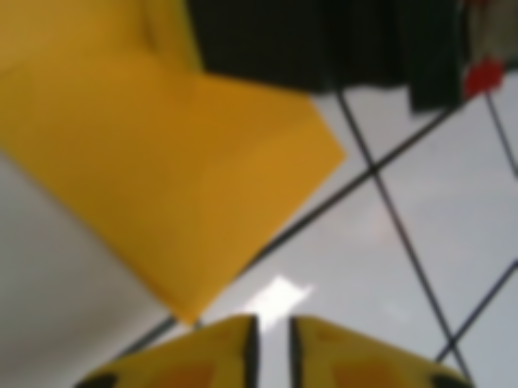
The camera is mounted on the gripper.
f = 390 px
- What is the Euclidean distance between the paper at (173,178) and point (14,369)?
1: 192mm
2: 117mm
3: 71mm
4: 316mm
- 3: 71mm
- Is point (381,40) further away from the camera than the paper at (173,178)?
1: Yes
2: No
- 2: No
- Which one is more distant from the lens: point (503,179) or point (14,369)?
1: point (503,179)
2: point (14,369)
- 1: point (503,179)
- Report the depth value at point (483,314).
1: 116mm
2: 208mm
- 2: 208mm
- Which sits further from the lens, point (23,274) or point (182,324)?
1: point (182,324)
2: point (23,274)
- 1: point (182,324)
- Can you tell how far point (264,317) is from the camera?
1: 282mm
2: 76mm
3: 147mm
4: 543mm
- 3: 147mm
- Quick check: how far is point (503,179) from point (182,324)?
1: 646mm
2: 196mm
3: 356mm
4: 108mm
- 2: 196mm
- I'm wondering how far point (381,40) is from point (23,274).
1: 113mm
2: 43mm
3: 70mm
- 1: 113mm
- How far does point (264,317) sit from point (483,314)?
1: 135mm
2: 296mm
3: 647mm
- 1: 135mm
